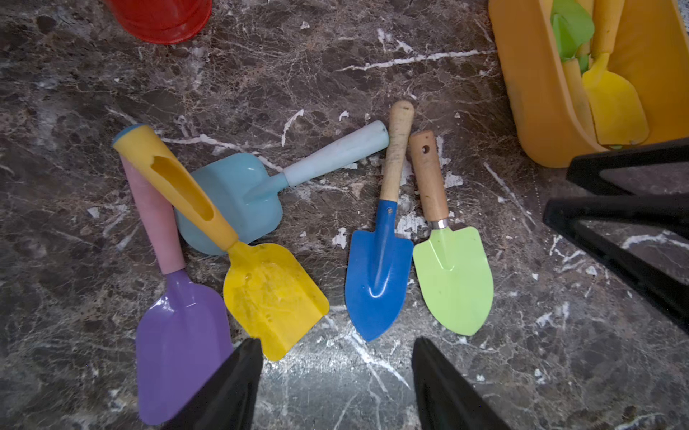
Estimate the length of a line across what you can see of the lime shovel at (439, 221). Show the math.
Physical size ≈ 19.1 cm
Opposite edges: (415, 134), (471, 335)
Apparent size = √((471 − 415)² + (335 − 134)²) = 209 px
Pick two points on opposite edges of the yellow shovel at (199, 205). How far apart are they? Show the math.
Physical size ≈ 19.7 cm
Opposite edges: (137, 125), (302, 336)
Apparent size = √((302 − 137)² + (336 − 125)²) = 268 px
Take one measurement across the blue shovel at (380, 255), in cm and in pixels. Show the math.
Physical size ≈ 21.2 cm
Opposite edges: (368, 341), (402, 101)
Apparent size = √((402 − 368)² + (341 − 101)²) = 242 px
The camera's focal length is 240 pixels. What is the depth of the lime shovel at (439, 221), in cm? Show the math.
Distance = focal length × physical size / apparent size = 240 × 19.1 / 209 = 21.9 cm
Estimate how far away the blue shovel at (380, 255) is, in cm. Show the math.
Distance = focal length × physical size / apparent size = 240 × 21.2 / 242 = 21.0 cm
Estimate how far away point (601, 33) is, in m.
0.264
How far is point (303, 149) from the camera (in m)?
0.242
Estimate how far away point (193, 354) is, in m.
0.190
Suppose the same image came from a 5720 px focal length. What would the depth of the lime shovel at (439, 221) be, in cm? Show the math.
Distance = focal length × physical size / apparent size = 5720 × 19.1 / 209 = 522.7 cm
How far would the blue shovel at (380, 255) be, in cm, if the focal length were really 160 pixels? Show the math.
Distance = focal length × physical size / apparent size = 160 × 21.2 / 242 = 14.0 cm
